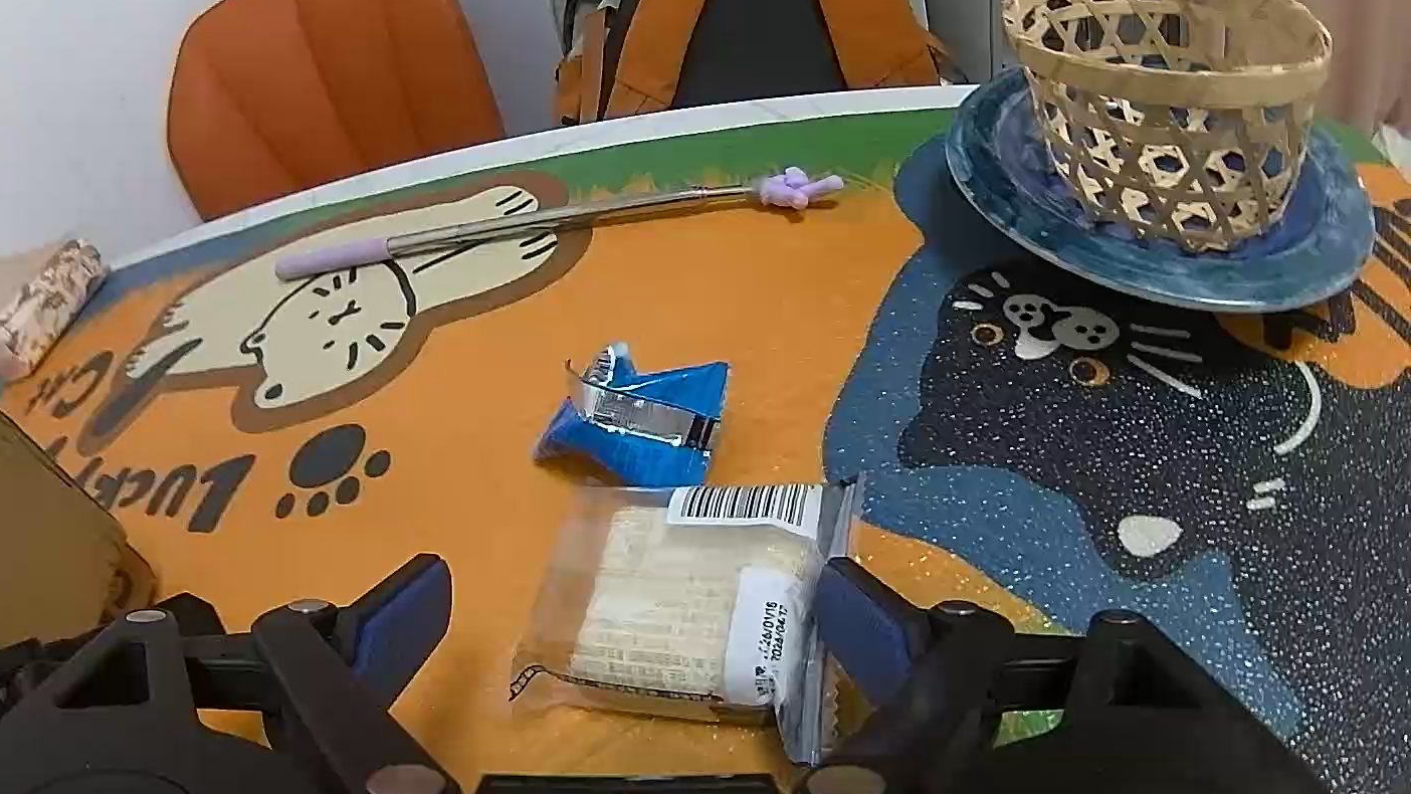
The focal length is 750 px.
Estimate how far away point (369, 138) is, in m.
0.99
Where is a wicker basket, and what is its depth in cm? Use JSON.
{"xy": [1179, 80], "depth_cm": 13.9}
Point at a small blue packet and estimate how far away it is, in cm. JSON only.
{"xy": [648, 429], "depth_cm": 20.3}
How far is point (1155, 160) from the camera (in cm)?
17.1
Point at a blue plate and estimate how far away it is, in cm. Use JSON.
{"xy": [995, 121], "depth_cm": 24.0}
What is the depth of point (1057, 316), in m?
0.21
